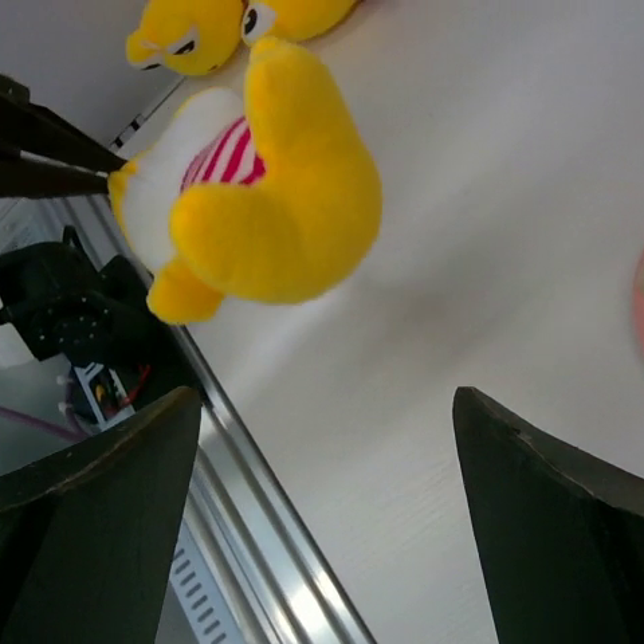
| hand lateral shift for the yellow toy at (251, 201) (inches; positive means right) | -1 |
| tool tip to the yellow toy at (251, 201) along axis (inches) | 3 |
